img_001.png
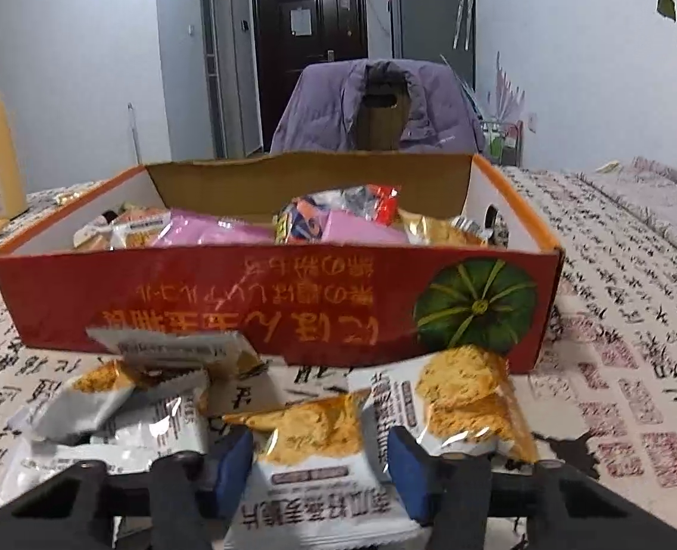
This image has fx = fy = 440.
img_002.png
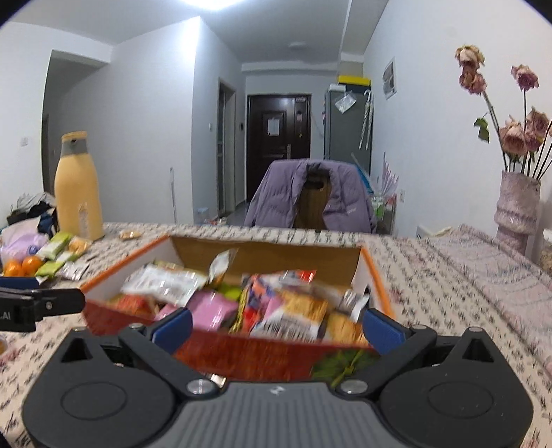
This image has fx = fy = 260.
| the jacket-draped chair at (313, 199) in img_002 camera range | 122.4 cm |
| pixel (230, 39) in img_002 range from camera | 306.3 cm |
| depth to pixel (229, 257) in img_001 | 19.8 cm |
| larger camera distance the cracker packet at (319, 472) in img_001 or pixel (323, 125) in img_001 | pixel (323, 125) in img_001 |
